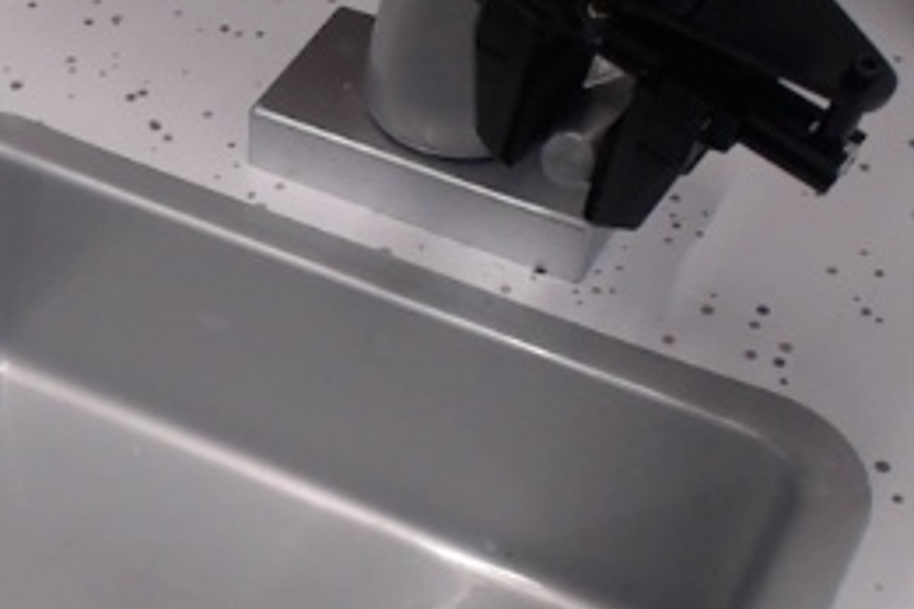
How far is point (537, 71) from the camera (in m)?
0.441
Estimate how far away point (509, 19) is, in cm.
42.6
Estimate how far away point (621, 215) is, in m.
0.442
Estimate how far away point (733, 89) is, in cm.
41.1
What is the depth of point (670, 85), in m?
0.409
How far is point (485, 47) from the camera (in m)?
0.436
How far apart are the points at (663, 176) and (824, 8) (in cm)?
4.5
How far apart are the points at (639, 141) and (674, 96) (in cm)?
1.6
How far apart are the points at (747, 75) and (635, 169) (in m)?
0.029
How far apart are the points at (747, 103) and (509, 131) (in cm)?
5.6
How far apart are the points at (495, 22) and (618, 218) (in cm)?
5.0
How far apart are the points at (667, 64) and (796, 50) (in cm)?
2.8
